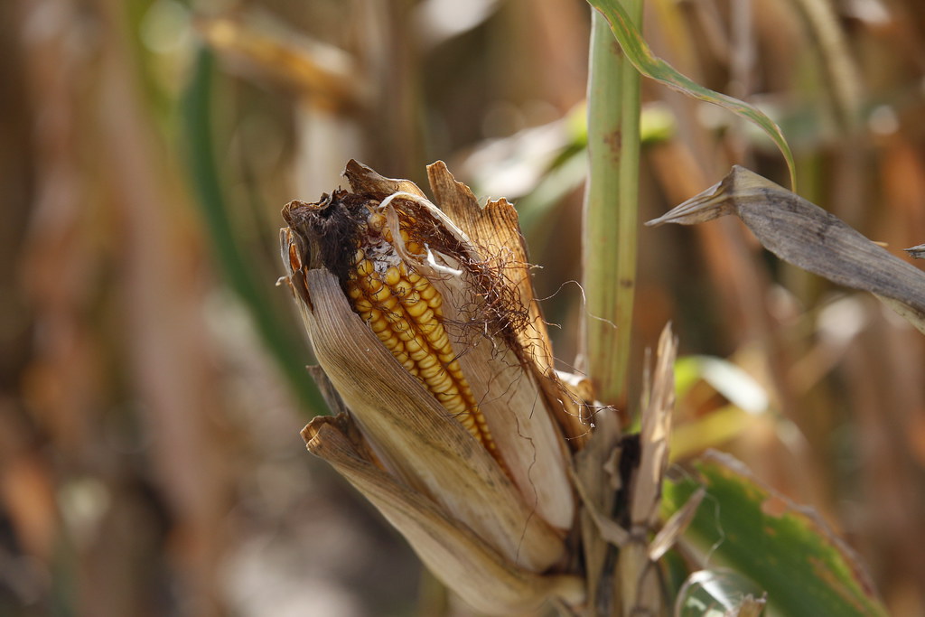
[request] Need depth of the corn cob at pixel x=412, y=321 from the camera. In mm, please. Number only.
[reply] 445
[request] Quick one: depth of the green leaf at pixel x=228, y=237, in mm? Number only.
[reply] 780
